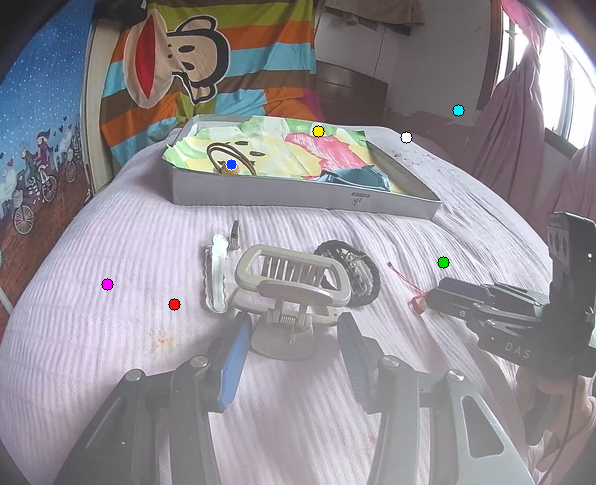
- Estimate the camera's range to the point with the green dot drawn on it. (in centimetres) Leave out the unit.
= 21.0
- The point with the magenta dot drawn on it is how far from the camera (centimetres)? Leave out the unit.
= 9.3
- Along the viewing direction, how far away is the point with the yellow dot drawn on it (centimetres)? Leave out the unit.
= 38.7
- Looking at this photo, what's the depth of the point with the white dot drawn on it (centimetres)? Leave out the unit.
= 104.7
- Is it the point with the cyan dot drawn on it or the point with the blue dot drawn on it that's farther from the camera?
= point with the cyan dot drawn on it
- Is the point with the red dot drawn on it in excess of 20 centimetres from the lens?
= no
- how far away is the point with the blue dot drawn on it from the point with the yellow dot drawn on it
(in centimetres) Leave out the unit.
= 26.4
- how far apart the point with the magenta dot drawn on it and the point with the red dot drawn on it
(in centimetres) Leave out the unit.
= 4.2
